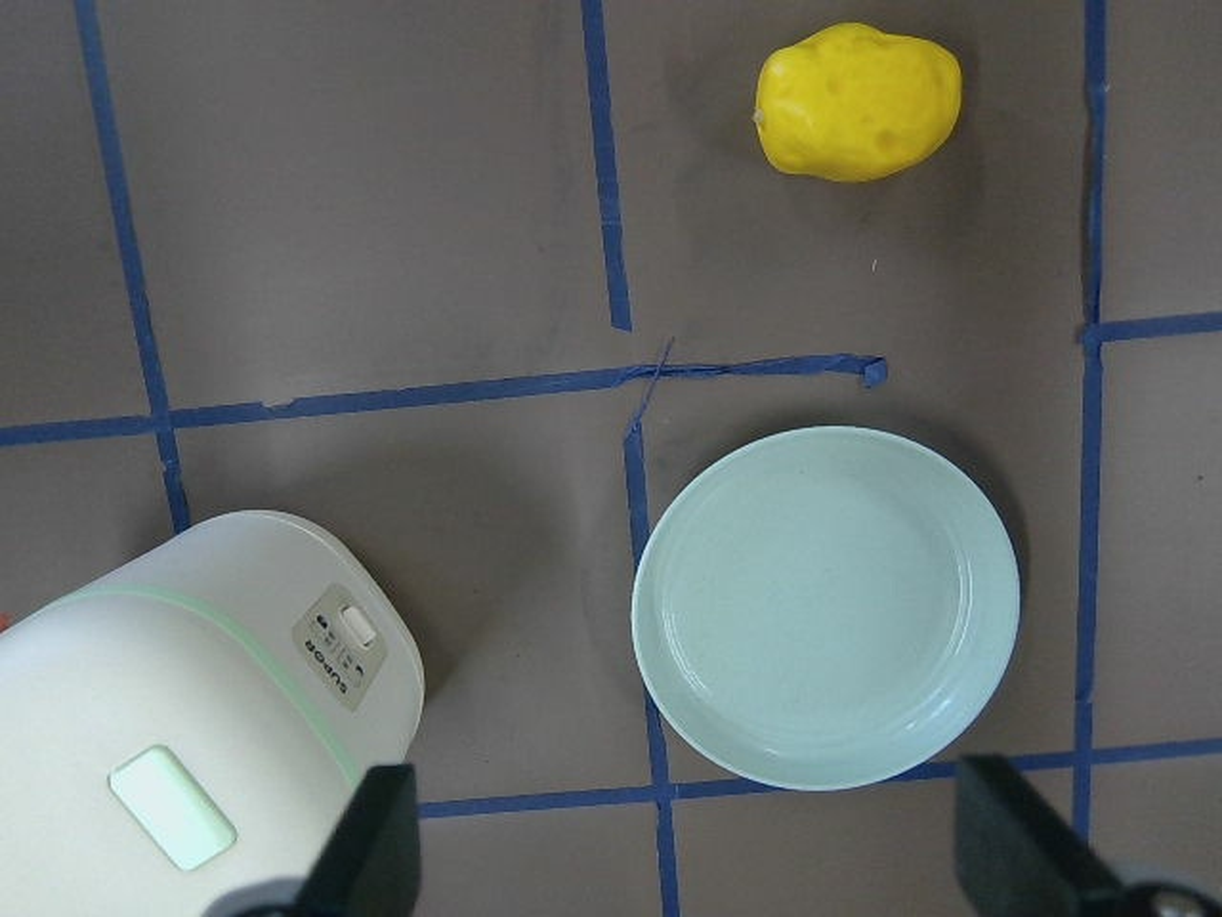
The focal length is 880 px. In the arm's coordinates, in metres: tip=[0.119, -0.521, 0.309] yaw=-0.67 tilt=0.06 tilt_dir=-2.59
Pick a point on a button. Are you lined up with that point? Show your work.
Button: at (350, 616)
Spot straight below the gripper: (651, 480)
Gap right in the picture ≈ -0.141 m
Gap up in the picture ≈ -0.048 m
Picture right, in the arm's axes = (cos(yaw), sin(yaw)) = (cos(-0.67), sin(-0.67)) = (0.784, -0.621)
Picture up, in the arm's axes = (-sin(yaw), cos(yaw)) = (0.621, 0.784)
Move = gap right · picture right + gap up · picture up = -0.141 · (0.784, -0.621) + (-0.048) · (0.621, 0.784) = (-0.140, 0.050) m
Target = tip + move = (0.119, -0.521) + (-0.140, 0.050) = (-0.021, -0.471) m
Length of the move = √((-0.140)² + 0.050²) = 0.149 m
Lined up (within 0.02 m)? 0.149 ≥ 0.02, so no
